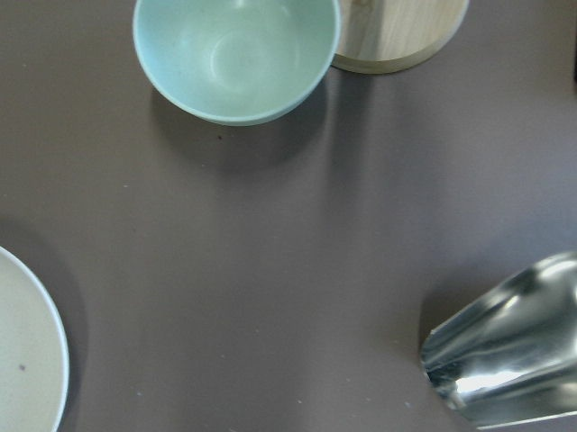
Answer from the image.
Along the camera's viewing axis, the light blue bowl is twelve inches out.
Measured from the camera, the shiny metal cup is eleven inches away.
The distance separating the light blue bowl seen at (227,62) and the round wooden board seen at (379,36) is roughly five inches.
